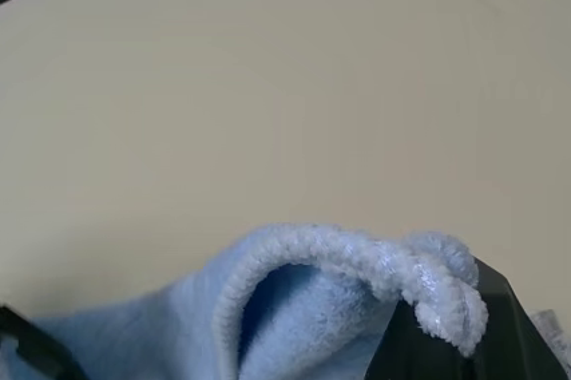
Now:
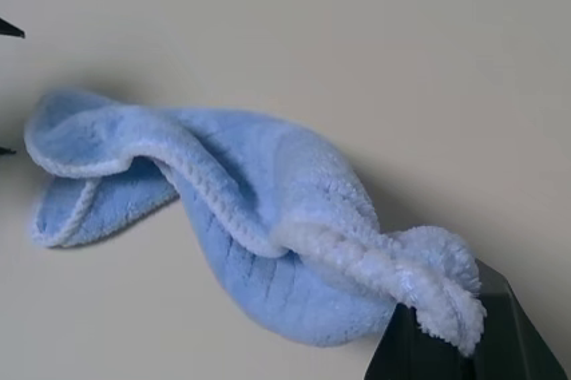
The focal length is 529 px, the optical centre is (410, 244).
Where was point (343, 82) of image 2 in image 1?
hidden
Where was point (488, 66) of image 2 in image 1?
[537, 277]
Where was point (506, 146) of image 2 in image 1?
hidden
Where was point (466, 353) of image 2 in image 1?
on the gripper
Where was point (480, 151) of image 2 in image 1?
hidden
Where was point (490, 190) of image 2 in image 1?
out of view
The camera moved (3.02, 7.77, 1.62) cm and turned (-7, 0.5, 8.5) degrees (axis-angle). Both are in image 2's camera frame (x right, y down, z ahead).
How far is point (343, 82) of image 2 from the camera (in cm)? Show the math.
Same point in image 1: hidden, so can't triangulate
Depth by eye ≈ 32.3 cm
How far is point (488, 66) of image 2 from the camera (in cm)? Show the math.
Same point in image 1: (537, 277)
Lens distortion: small
Without the rotation = (537, 277) rotated by (7, -0.5, -8.5) degrees = (531, 194)
Shift in y = 194 − 66 = 128 px
Pixels from centre = 194 − 244 = -50 px
Depth = (focal length × move down − pixels from centre × move ahead) ÷ shift = (529 × 7.77 − (-50) × 1.62) ÷ 128 = (4110.33 − (-81)) ÷ 128 = 4191.33 ÷ 128 = 32.7 cm
